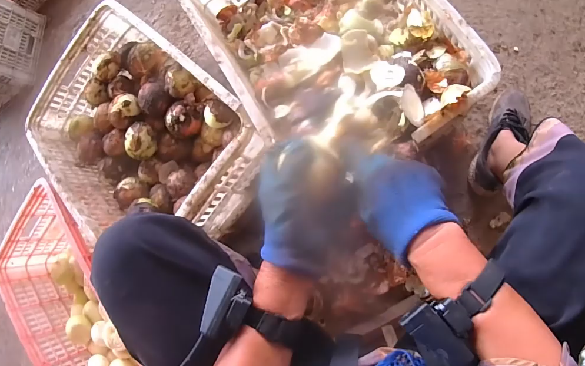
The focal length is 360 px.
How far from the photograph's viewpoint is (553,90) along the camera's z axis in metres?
0.633

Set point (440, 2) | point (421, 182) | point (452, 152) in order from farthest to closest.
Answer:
1. point (452, 152)
2. point (440, 2)
3. point (421, 182)

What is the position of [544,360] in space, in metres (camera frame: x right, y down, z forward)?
(0.209, 0.143, 0.220)

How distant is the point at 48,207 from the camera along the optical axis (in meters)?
0.691

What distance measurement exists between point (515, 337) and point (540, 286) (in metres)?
0.069

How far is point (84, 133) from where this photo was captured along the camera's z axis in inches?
29.05

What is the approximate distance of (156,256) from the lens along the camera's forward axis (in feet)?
1.113

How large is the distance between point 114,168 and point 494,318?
75.8 centimetres

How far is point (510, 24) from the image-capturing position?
2.209 feet

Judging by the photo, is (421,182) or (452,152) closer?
(421,182)

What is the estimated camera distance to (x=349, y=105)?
19.02 inches

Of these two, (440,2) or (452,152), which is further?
(452,152)

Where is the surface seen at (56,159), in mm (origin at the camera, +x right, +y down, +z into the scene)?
(-513, -68, 665)

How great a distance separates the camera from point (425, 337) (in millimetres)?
270

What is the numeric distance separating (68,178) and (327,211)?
0.577 metres

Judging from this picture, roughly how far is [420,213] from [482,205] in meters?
0.421

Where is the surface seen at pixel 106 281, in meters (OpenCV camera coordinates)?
(-0.201, 0.097, 0.340)

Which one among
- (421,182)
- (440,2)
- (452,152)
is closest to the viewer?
(421,182)

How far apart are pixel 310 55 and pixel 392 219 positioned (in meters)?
0.328

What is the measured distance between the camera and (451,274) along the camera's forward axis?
0.957 ft

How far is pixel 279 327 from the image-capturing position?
1.104 ft

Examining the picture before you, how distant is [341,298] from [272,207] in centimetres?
42.2
